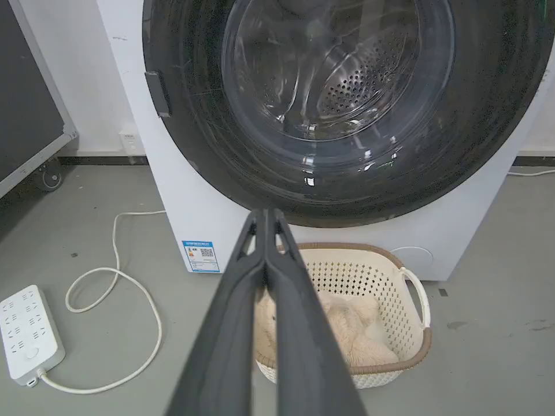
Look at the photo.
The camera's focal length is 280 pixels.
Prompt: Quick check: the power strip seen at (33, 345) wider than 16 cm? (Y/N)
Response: N

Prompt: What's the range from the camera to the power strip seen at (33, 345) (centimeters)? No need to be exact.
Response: Its depth is about 57 cm.

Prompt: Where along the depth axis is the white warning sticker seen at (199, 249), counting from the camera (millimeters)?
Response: About 631 mm.

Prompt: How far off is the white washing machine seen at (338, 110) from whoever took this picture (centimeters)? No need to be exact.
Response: Estimated at 46 cm.

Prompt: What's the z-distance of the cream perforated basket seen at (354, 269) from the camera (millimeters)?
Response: Around 595 mm.

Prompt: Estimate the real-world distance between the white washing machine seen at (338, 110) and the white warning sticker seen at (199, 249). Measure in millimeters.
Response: It comes to 410 mm.

